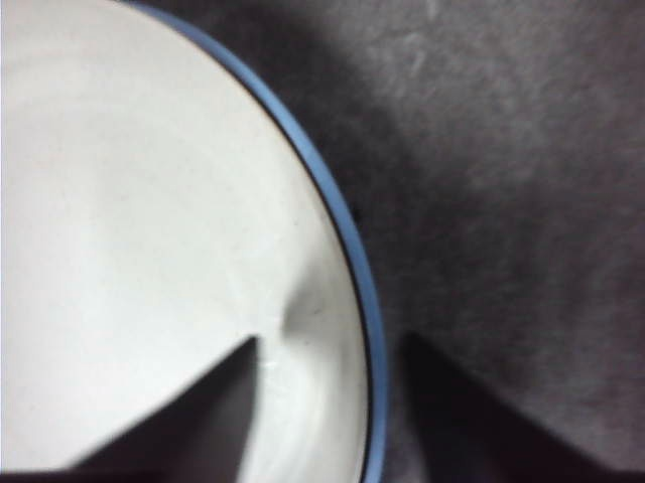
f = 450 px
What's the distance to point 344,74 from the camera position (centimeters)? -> about 12.9 centimeters
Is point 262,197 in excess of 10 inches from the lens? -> no
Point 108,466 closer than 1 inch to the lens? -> no
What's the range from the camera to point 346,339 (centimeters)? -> about 11.9 centimeters
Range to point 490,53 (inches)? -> about 4.5 inches
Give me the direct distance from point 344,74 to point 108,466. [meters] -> about 0.108 meters
